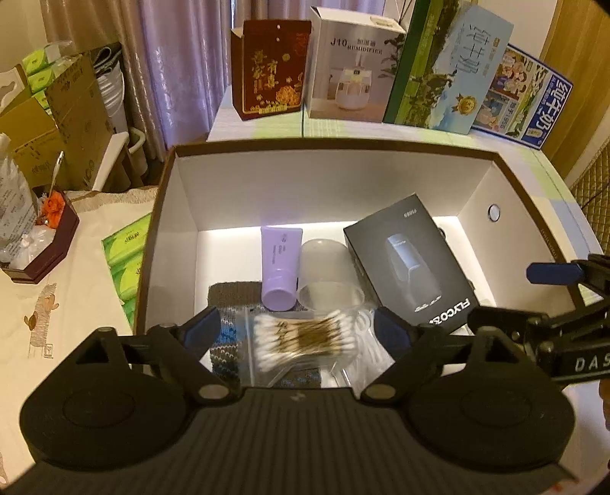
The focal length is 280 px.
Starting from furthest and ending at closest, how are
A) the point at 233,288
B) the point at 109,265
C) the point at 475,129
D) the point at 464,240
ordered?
the point at 475,129 > the point at 109,265 > the point at 464,240 > the point at 233,288

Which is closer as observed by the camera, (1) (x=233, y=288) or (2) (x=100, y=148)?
(1) (x=233, y=288)

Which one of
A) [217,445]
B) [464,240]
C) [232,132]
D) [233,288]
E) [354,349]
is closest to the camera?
[217,445]

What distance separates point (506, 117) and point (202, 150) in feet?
2.067

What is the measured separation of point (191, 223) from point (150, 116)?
4.291 ft

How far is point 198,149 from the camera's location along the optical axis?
0.215 m

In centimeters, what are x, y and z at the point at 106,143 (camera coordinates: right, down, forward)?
(-75.6, -38.7, 88.7)

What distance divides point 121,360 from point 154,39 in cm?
142.9

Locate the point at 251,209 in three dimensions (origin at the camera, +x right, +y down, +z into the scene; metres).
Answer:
(-0.047, -0.033, 0.282)

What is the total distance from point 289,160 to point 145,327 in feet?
0.569

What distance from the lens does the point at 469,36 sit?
0.987ft

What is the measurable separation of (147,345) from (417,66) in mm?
487

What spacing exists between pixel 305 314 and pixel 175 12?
1.376 meters

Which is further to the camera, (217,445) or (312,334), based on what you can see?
(312,334)

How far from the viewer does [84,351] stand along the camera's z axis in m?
0.068

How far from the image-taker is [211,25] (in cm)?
95.8

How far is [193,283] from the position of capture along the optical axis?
0.836 feet

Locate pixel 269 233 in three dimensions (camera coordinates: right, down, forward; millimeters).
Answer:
(-29, -8, 290)

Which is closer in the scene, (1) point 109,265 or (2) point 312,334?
(2) point 312,334

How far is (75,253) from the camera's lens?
1.870 feet

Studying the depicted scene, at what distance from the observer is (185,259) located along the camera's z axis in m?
0.235

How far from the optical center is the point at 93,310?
0.491 metres

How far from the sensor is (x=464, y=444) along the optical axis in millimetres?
37
